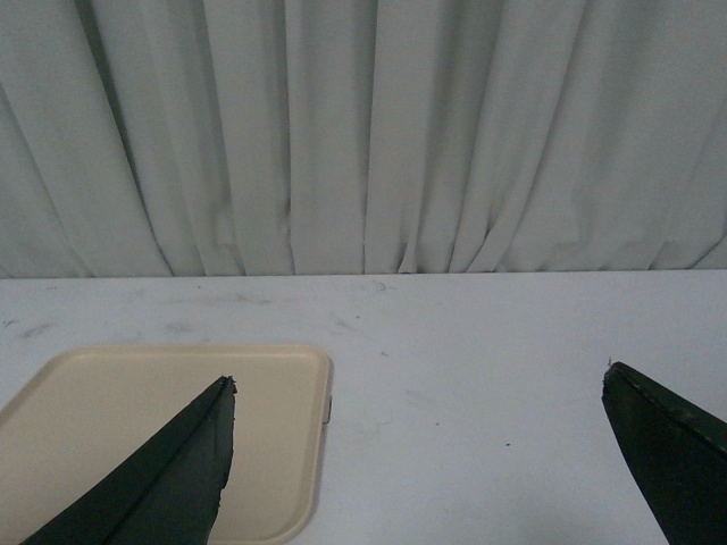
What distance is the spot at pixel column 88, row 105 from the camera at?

~50cm.

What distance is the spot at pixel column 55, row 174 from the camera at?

~55cm.

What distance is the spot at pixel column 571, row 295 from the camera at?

~61cm.

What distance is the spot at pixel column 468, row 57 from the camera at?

~49cm.

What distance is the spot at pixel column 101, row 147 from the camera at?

~53cm.

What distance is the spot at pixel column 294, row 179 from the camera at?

~56cm.

